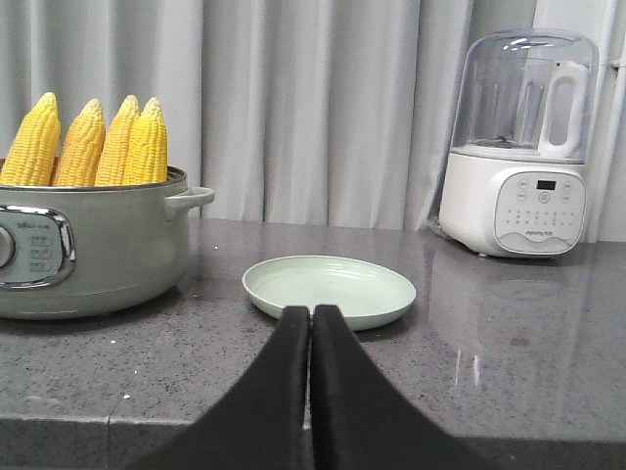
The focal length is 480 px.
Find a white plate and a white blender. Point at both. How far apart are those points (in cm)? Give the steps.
White plate: pixel (373, 294), depth ≈ 57.9 cm
White blender: pixel (514, 196), depth ≈ 75.4 cm
Offset across the image ≈ 27.0 cm
Depth offset = 75.4 - 57.9 = 17.5 cm
Distance = √(offset across the image² + depth offset²) = √(27.0² + 17.5²) = 32.2 cm
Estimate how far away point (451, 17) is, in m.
0.892
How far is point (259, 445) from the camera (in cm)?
6.3
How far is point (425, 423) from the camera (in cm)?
7.0
